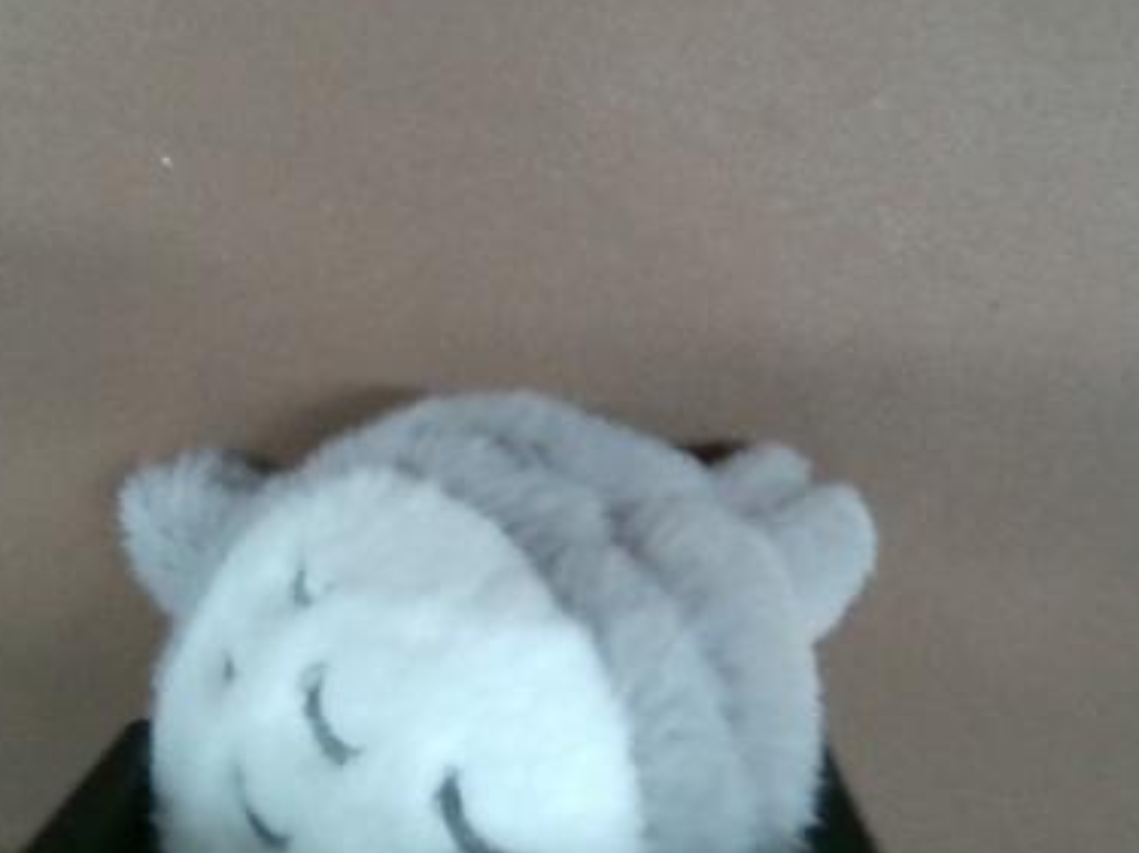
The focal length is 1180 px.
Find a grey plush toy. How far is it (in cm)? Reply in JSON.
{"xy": [478, 775], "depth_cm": 11.2}
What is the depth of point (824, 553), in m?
0.171
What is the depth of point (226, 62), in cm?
16.8
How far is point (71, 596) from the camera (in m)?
0.173
